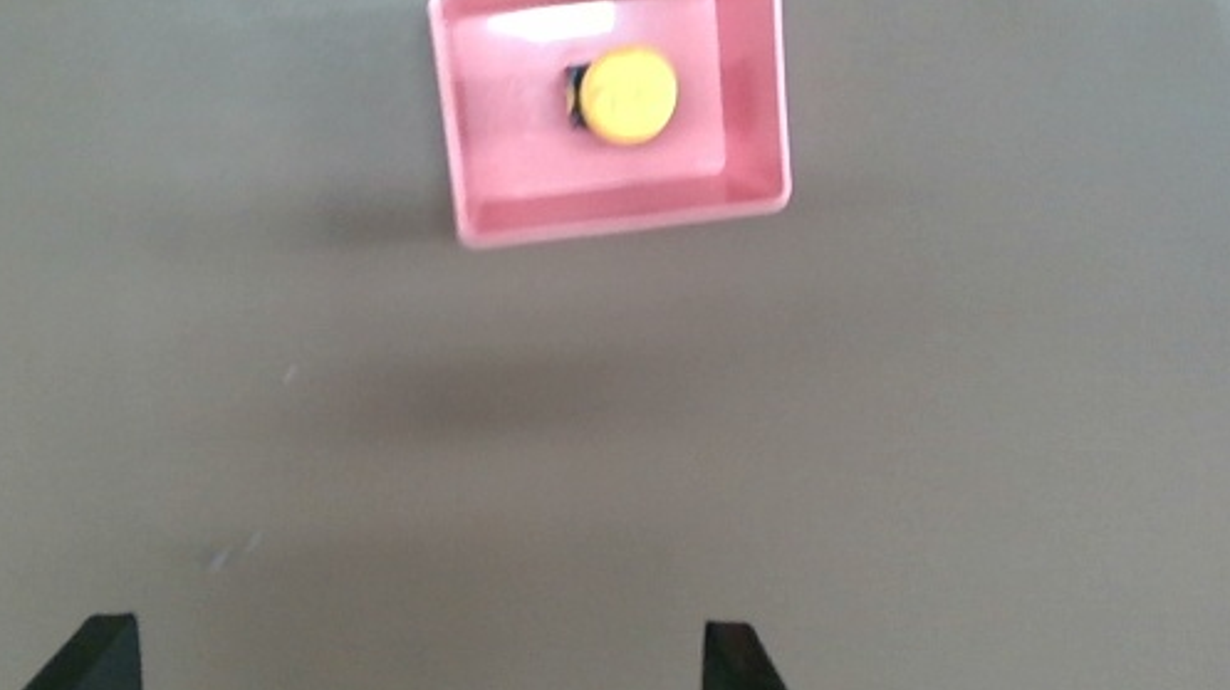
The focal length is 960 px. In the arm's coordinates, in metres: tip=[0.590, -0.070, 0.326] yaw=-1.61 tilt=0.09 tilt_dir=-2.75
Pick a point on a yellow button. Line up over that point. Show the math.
Yellow button: at (627, 90)
Spot straight below the gripper: (442, 292)
Offset right in the picture ≈ 0.077 m
Offset up in the picture ≈ 0.096 m
Picture right, in the arm's axes = (cos(yaw), sin(yaw)) = (cos(-1.61), sin(-1.61)) = (-0.039, -0.999)
Picture up, in the arm's axes = (-sin(yaw), cos(yaw)) = (0.999, -0.039)
Move = offset right × picture right + offset up × picture up = 0.077 × (-0.039, -0.999) + 0.096 × (0.999, -0.039) = (0.093, -0.081) m
Target = tip + move = (0.590, -0.070) + (0.093, -0.081) = (0.683, -0.151) m
Length of the move = √(0.093² + (-0.081)²) = 0.123 m
Lined up before moving (within 0.02 m)? 0.123 ≥ 0.02, so no
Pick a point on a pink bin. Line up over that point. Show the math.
Pink bin: at (533, 176)
Spot straight below the gripper: (442, 292)
Offset right in the picture ≈ 0.047 m
Offset up in the picture ≈ 0.057 m
Picture right, in the arm's axes = (cos(yaw), sin(yaw)) = (cos(-1.61), sin(-1.61)) = (-0.039, -0.999)
Picture up, in the arm's axes = (-sin(yaw), cos(yaw)) = (0.999, -0.039)
Move = offset right × picture right + offset up × picture up = 0.047 × (-0.039, -0.999) + 0.057 × (0.999, -0.039) = (0.055, -0.049) m
Target = tip + move = (0.590, -0.070) + (0.055, -0.049) = (0.645, -0.119) m
Length of the move = √(0.055² + (-0.049)²) = 0.074 m
Lined up before moving (within 0.02 m)? 0.074 ≥ 0.02, so no
